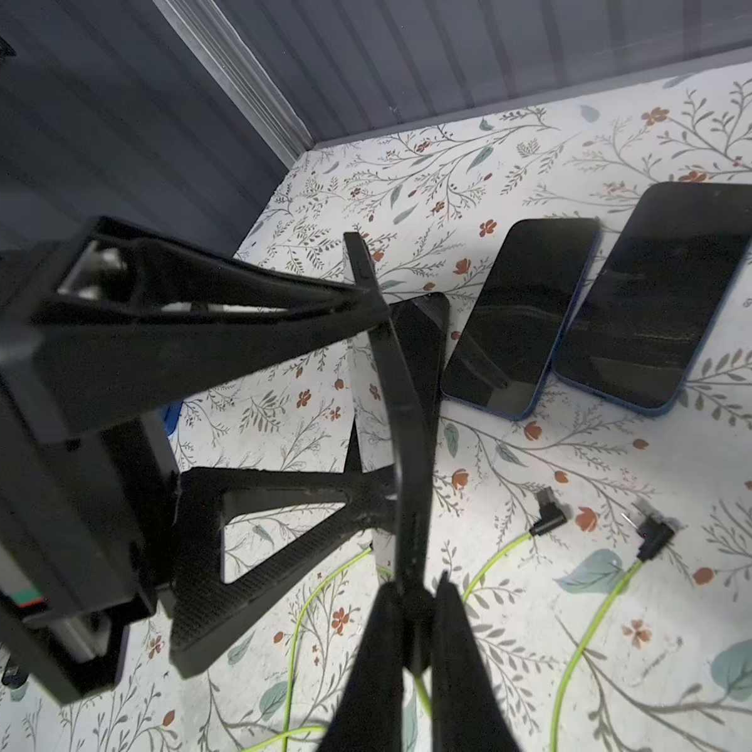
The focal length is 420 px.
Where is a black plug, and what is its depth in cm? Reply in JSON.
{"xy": [552, 518], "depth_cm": 22.2}
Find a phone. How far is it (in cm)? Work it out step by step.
Pixel: (648, 311)
Edge pixels: (605, 397), (712, 183)
Apparent size = √((712 − 605)² + (397 − 183)²) = 239 px
True size ≈ 14.8 cm
Distance = focal length × true size / apparent size = 420 × 14.8 / 239 = 26.0 cm
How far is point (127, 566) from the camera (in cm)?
10.3
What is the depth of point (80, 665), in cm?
11.5
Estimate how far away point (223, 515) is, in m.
0.155
